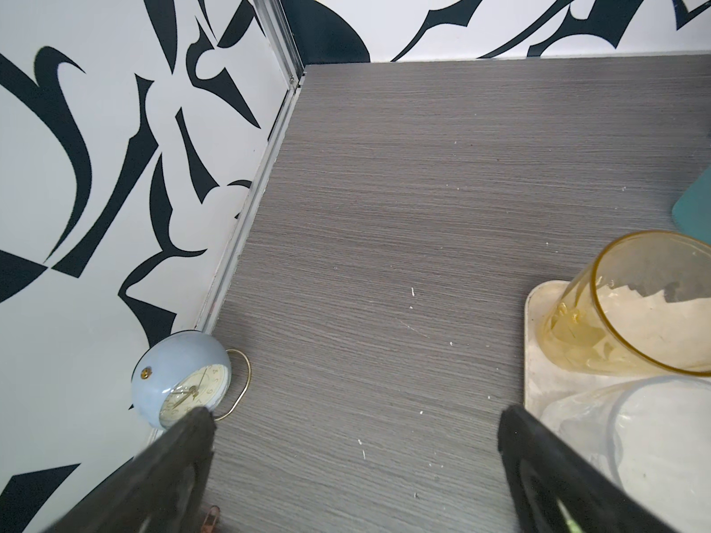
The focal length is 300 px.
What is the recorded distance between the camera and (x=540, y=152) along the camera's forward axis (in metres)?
0.388

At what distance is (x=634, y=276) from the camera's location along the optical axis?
221 millimetres

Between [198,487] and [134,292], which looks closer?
[198,487]

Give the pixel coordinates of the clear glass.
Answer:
(678, 451)

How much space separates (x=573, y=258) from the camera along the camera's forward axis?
0.333m

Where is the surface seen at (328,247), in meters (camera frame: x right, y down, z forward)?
(-0.036, -0.025, 0.396)

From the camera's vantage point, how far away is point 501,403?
297mm

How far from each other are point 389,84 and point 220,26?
25.8 centimetres

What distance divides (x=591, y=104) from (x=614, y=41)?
12.3cm

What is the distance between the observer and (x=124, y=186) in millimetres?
312

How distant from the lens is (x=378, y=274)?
368 mm

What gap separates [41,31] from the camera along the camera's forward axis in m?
0.228

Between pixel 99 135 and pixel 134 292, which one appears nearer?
pixel 99 135

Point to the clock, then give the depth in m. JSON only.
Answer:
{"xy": [179, 382], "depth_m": 0.272}

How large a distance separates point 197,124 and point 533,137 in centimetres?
44.7

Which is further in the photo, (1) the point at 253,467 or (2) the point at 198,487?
(1) the point at 253,467

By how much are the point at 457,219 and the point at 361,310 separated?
0.529 feet

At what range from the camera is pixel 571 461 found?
0.246ft

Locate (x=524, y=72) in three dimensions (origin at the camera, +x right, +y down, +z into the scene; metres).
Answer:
(0.250, -0.269, 0.438)
